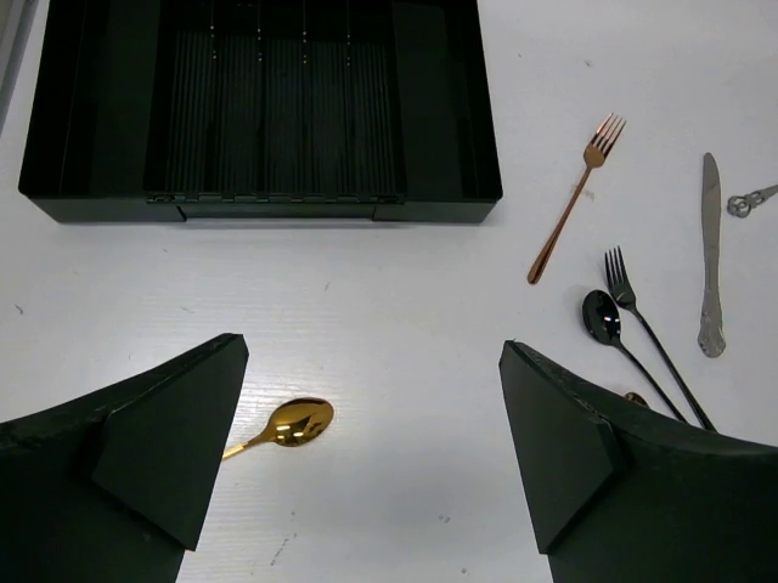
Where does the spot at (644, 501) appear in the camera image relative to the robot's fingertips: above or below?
The spot at (644, 501) appears below the robot's fingertips in the camera image.
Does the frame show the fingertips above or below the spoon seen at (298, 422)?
The fingertips appear above the spoon seen at (298, 422) in the frame.
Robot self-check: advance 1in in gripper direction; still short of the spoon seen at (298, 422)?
Yes
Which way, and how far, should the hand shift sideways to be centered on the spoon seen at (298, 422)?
Laterally, the spoon seen at (298, 422) lies away from the gripper tips by 6.5cm left.
